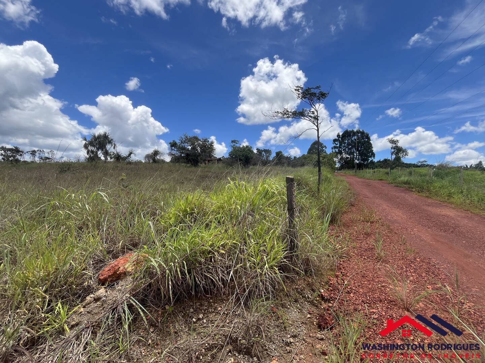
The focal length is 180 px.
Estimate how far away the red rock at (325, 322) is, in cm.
170.5
